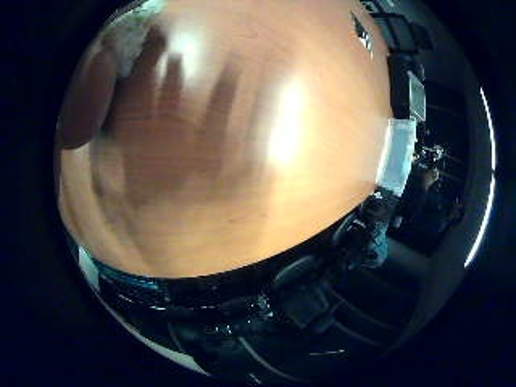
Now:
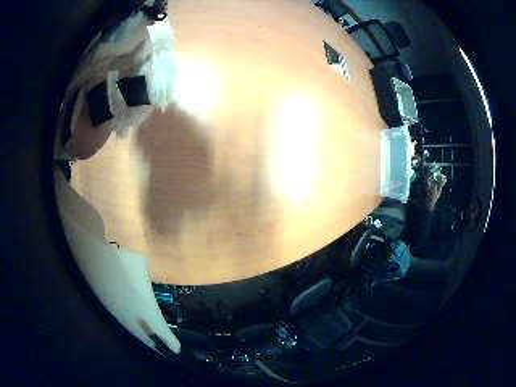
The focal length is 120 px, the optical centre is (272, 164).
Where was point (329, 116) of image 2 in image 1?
[351, 87]
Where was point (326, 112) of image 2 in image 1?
[349, 81]
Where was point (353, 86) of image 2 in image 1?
[373, 65]
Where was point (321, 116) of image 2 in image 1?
[344, 84]
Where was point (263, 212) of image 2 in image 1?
[263, 194]
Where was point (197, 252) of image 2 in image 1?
[176, 245]
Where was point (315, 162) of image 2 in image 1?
[331, 136]
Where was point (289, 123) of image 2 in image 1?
[310, 79]
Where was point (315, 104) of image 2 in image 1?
[339, 67]
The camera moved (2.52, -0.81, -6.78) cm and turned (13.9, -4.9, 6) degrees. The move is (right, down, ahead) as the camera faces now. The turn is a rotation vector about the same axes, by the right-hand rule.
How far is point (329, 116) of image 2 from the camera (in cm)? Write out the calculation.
Match in image 1: (351, 87)
Lens distortion: too large to triangulate
Depth ≈ 31.1 cm
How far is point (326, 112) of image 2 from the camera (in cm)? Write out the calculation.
Match in image 1: (349, 81)
Lens distortion: too large to triangulate
Depth ≈ 30.4 cm
